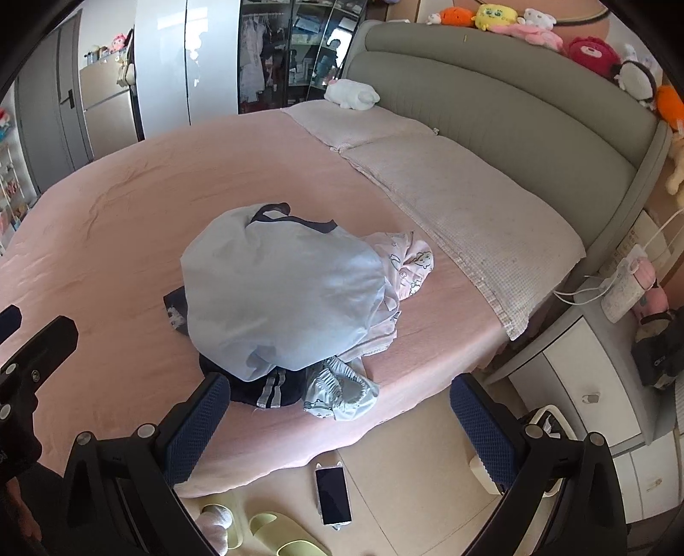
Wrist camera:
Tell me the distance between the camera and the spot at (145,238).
43.0cm

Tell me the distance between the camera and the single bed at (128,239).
42.5cm

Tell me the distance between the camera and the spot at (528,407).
58.7cm

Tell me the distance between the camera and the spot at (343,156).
72.3cm

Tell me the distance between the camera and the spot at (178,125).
139.1cm

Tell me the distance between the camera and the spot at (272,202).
53.3cm

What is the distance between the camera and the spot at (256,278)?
26.9cm

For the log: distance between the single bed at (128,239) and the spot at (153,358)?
33.2cm

